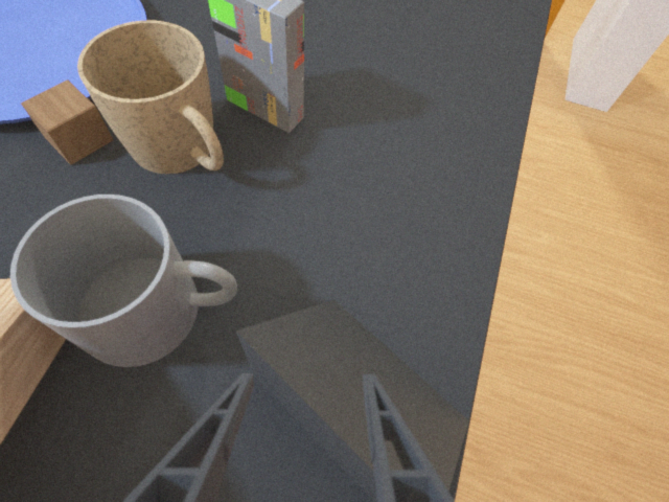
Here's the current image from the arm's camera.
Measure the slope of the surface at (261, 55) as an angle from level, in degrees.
90°

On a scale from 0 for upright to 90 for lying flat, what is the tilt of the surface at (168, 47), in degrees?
3°

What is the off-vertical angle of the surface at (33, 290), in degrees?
0°

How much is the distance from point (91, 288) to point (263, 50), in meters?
0.24 metres

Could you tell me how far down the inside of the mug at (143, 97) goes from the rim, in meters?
0.09 metres

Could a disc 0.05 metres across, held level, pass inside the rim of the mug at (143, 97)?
yes

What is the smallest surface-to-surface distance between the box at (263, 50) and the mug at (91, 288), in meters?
0.17 metres

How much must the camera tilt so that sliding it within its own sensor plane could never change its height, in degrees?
29°

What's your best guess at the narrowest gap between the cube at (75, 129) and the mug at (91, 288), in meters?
0.12 metres

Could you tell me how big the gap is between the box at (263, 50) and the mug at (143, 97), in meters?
0.03 metres

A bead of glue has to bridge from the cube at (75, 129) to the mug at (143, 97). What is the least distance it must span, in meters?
0.01 metres

